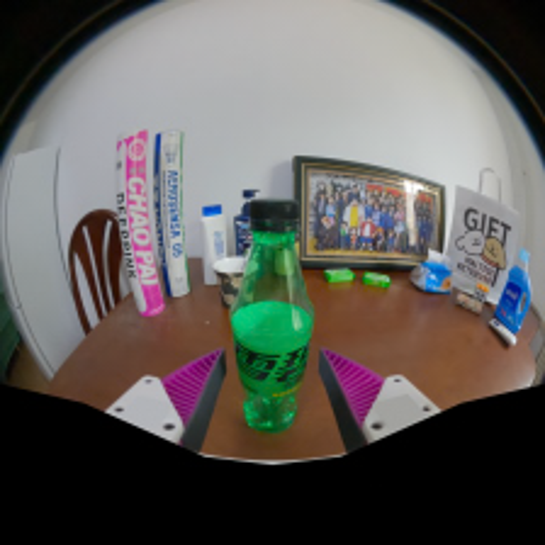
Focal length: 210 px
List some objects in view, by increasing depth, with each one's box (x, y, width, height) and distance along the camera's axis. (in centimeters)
1. green plastic bottle: [231, 200, 83, 233], 13.6 cm
2. pink shuttlecock tube: [117, 129, 48, 187], 27.4 cm
3. paper cup: [214, 258, 32, 49], 47.8 cm
4. white bottle: [202, 204, 24, 81], 49.5 cm
5. blue tissue pack: [411, 260, 42, 34], 50.8 cm
6. blue bottle: [234, 190, 24, 65], 54.3 cm
7. brown wooden chair: [68, 209, 54, 127], 56.4 cm
8. small green packet: [363, 272, 29, 15], 56.6 cm
9. small green packet: [324, 268, 31, 14], 59.3 cm
10. framed group photo: [292, 156, 153, 114], 63.4 cm

